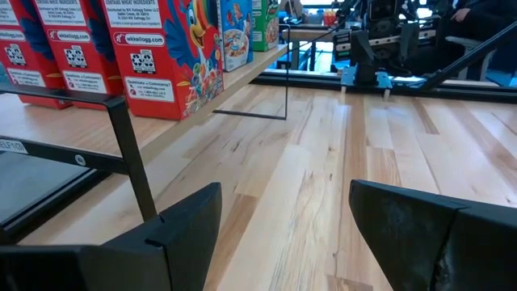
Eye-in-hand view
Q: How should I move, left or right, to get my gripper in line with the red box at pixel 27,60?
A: left
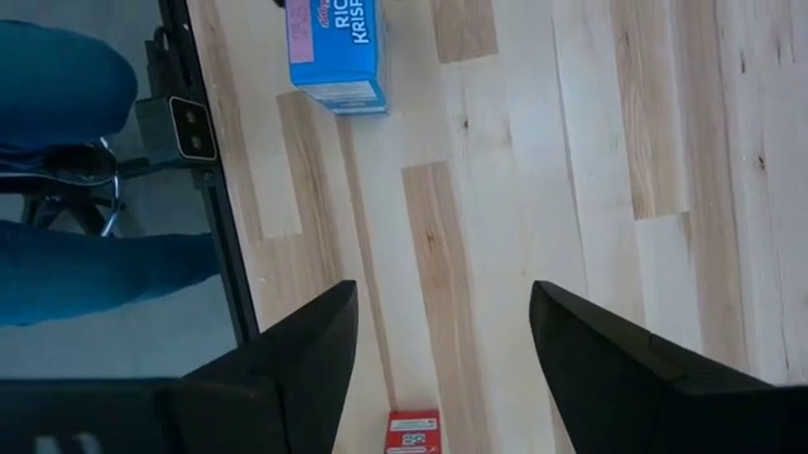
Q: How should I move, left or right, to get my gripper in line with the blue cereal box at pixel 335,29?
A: left
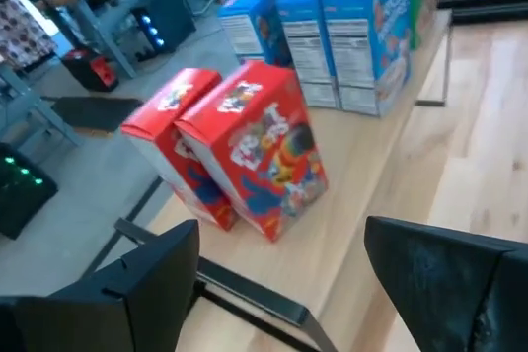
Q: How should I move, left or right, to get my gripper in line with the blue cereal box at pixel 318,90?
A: right
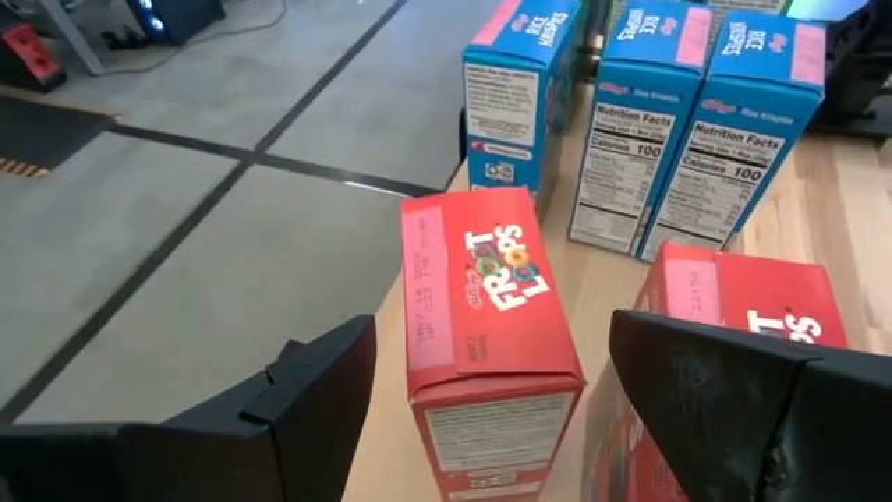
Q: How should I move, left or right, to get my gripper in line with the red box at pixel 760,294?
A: right
